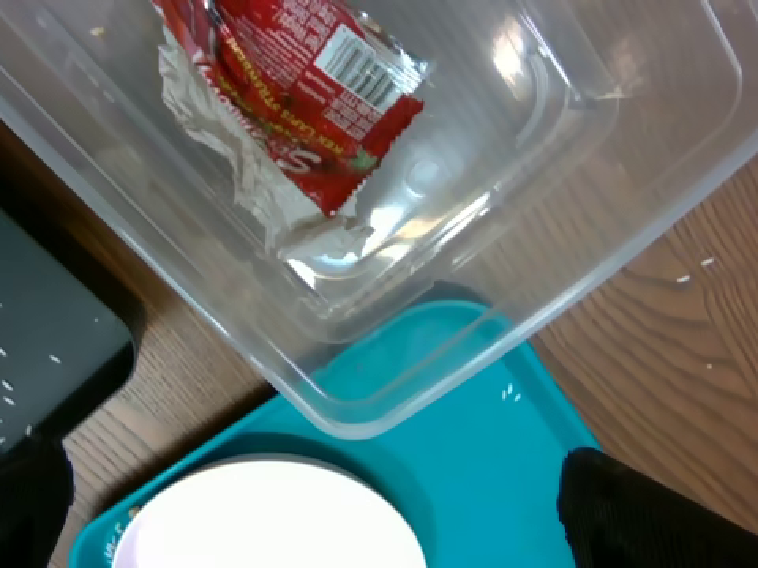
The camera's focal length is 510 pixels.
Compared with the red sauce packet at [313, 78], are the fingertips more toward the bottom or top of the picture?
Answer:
bottom
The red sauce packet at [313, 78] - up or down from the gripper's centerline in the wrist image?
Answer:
up
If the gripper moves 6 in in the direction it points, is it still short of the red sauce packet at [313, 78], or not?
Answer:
no
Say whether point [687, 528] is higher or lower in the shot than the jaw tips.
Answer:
lower
